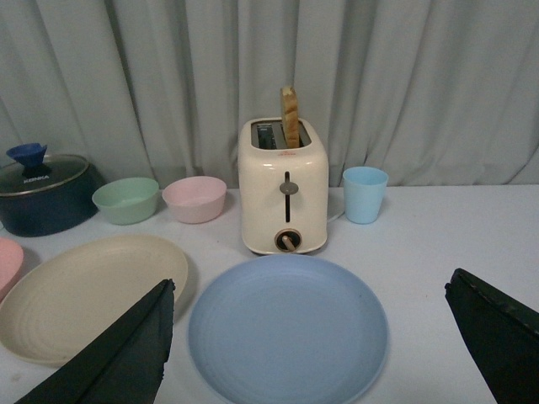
Query: To slide the pink plate @ x=12, y=254 away from the centre of the photo, which side of it should you push on, left or right?
Result: right
Query: With pixel columns counted from the left edge, is the centre column minus the beige plate @ x=68, y=300's column positive or negative?
Result: positive
